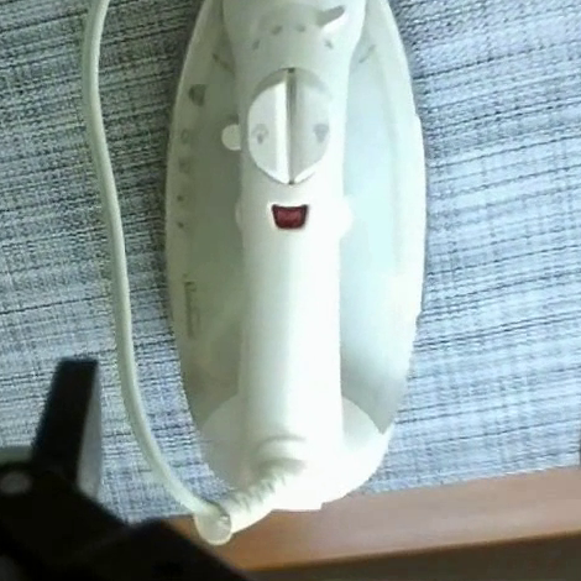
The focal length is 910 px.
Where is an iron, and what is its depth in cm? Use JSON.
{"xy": [291, 310], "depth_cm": 30.7}
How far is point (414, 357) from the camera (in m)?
0.44
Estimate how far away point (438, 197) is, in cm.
41.2
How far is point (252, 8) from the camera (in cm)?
33.0
